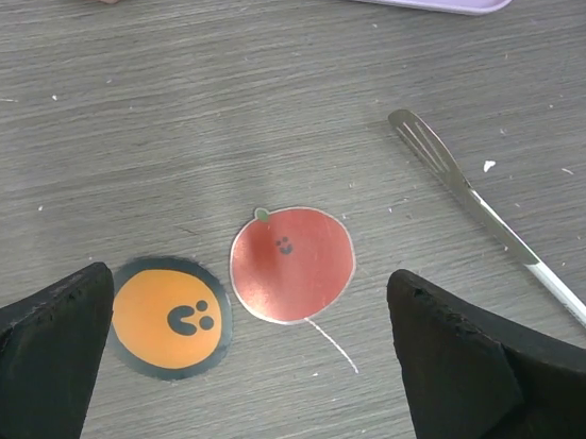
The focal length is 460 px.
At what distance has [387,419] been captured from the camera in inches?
13.31

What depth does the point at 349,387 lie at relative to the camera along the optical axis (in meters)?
0.33

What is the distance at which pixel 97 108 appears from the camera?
11.53 inches

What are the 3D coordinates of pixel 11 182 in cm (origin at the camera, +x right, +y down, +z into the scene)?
(-18.3, -2.4, 28.2)

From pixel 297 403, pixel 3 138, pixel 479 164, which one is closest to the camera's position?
pixel 3 138

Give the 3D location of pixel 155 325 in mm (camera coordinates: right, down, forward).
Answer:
(-92, 72, 302)

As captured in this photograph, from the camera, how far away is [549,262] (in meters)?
0.36

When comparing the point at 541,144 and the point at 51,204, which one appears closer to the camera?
the point at 51,204

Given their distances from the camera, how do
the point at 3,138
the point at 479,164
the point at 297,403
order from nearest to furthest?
the point at 3,138 < the point at 297,403 < the point at 479,164

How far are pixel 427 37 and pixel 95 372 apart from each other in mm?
314

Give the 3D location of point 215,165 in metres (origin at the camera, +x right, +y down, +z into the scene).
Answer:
(-0.053, -0.037, 0.310)

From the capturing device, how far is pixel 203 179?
1.011 feet

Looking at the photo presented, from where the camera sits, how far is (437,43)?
0.34 meters

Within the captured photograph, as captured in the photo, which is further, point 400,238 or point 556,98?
point 556,98

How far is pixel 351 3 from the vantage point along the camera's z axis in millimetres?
328

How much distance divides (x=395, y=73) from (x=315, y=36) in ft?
0.21

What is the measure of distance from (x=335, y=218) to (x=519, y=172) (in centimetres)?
14.6

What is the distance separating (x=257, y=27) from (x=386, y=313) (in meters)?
0.22

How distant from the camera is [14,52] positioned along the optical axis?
28.2cm

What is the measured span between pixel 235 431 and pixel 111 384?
91 millimetres

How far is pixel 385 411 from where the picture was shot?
1.108 ft

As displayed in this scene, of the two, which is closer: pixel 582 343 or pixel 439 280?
pixel 439 280
